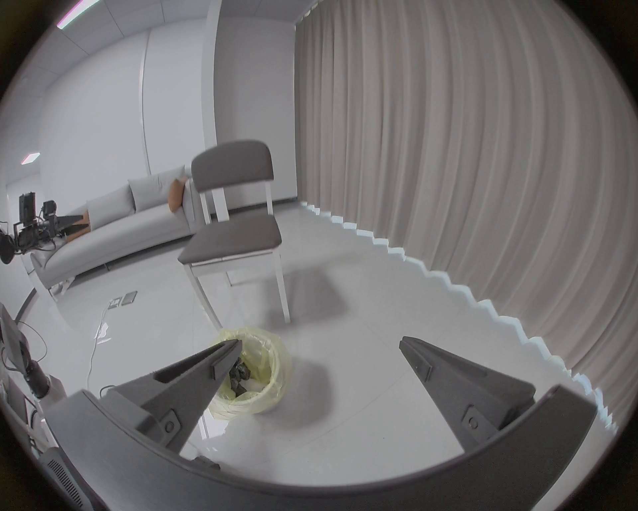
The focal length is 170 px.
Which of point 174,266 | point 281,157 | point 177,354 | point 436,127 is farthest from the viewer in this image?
point 281,157

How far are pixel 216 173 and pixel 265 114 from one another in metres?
1.986

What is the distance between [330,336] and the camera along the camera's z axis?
0.741 meters

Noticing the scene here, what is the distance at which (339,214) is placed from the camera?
1.948 metres

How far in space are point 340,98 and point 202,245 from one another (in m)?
1.811

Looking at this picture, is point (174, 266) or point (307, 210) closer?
point (174, 266)

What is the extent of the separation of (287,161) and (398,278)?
2265 millimetres

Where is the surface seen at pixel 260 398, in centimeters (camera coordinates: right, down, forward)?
(-13.9, 33.9, 32.9)

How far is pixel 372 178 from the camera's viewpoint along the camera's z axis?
139.5 cm

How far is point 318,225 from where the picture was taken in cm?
189.0

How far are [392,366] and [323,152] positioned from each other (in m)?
2.019

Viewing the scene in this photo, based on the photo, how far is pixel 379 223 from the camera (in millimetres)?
1437

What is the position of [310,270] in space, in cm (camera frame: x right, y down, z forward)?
(-5.2, 9.2, 117.7)

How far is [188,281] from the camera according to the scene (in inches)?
42.08

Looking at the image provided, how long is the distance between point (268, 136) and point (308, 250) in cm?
186.7

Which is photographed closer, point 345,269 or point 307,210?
point 345,269

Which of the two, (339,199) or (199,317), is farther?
(339,199)

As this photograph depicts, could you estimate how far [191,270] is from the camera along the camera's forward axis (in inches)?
21.08

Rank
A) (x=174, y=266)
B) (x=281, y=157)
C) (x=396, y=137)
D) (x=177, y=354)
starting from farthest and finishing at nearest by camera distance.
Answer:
(x=281, y=157) → (x=174, y=266) → (x=396, y=137) → (x=177, y=354)

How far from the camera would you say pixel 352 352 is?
671mm

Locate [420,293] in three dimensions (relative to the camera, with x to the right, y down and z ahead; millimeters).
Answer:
(621, 223, 946)

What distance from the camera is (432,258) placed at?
1.048 meters

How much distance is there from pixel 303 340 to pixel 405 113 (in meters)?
1.481
